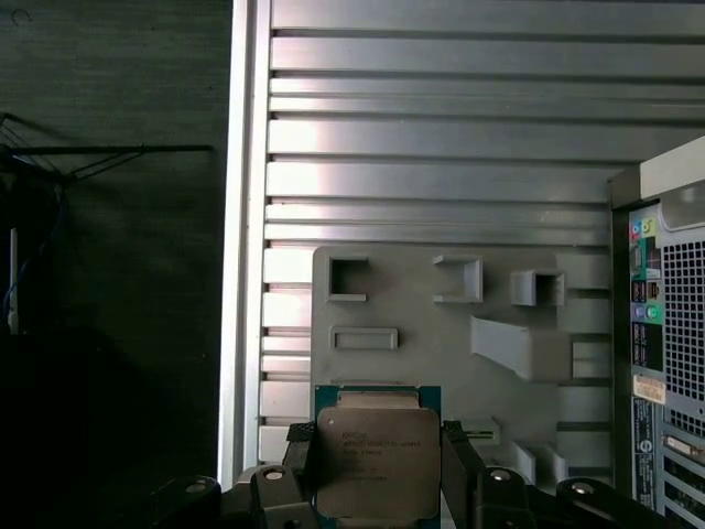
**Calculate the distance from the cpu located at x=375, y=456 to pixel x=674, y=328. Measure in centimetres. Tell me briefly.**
The distance separating the cpu located at x=375, y=456 and pixel x=674, y=328 is roughly 29.7 centimeters.

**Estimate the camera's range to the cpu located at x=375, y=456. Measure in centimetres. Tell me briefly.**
The camera sees the cpu located at x=375, y=456 at a depth of 15.0 centimeters.

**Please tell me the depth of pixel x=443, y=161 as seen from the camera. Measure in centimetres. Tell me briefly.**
Measured from the camera, pixel x=443, y=161 is 40.2 centimeters away.

